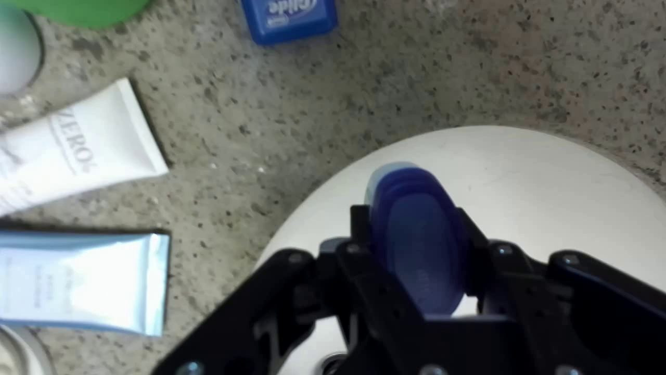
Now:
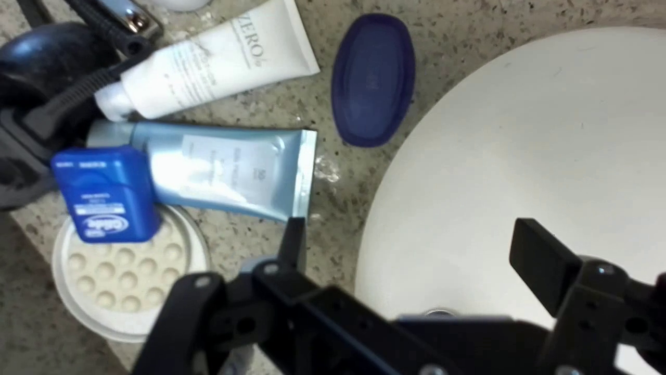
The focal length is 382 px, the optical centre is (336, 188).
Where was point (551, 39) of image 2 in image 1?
[422, 139]
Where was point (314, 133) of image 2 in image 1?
[165, 237]
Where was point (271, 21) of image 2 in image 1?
[103, 116]
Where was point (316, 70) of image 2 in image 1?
[163, 169]
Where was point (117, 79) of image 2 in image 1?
out of view
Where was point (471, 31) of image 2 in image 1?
[338, 128]
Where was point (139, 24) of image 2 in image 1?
out of view
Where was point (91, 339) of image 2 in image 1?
out of view
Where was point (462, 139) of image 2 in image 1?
[334, 235]
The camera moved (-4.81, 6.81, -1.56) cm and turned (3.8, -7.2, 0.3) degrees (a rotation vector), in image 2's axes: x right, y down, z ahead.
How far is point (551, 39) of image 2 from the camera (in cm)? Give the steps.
Same point in image 1: (422, 139)
Lens distortion: small
With the camera's turn undone = (422, 139) rotated by (-3.8, 7.2, -0.3) degrees = (473, 163)
Disparity in y = 163 - 39 = 124 px
Pixels from centre = 163 - 188 = -25 px
Depth = (focal length * move down - pixels from centre * move ahead) / disparity = (382 * 6.81 - (-25) * (-1.56)) / 124 = (2601.42 - 39) / 124 = 2562.42 / 124 = 20.7 cm
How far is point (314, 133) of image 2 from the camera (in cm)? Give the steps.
Same point in image 1: (165, 237)
Lens distortion: small
With the camera's turn undone = (165, 237) rotated by (-3.8, 7.2, -0.3) degrees = (219, 261)
Disparity in y = 261 - 133 = 128 px
Pixels from centre = 261 - 188 = 73 px
Depth = (focal length * move down - pixels from centre * move ahead) / disparity = (382 * 6.81 - 73 * (-1.56)) / 128 = (2601.42 - (-113.88)) / 128 = 2715.3 / 128 = 21.2 cm
